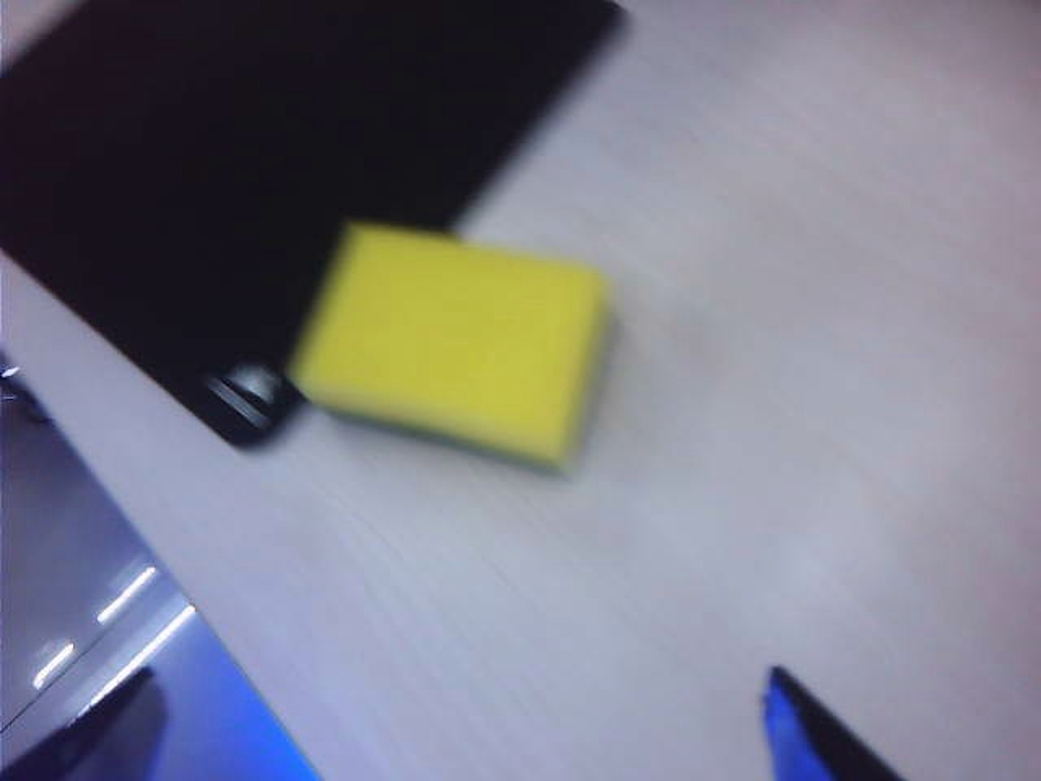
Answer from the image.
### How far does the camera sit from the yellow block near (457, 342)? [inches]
Around 10.1 in.

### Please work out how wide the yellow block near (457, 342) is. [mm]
Around 71 mm.

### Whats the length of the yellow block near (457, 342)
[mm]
Around 107 mm.

